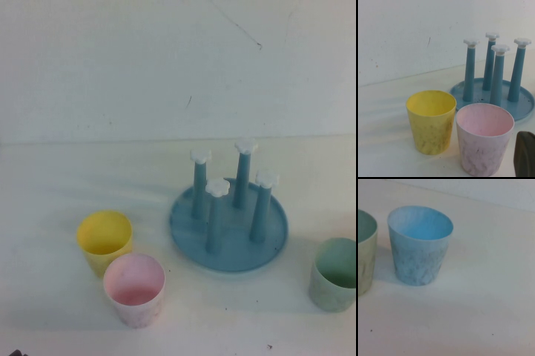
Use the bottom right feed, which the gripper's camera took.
the light blue cup at (420, 244), width
Reply in plain English.
6.7 cm wide.
Length of the light blue cup at (420, 244)? Reply in plain English.
It measures roughly 9.9 cm.
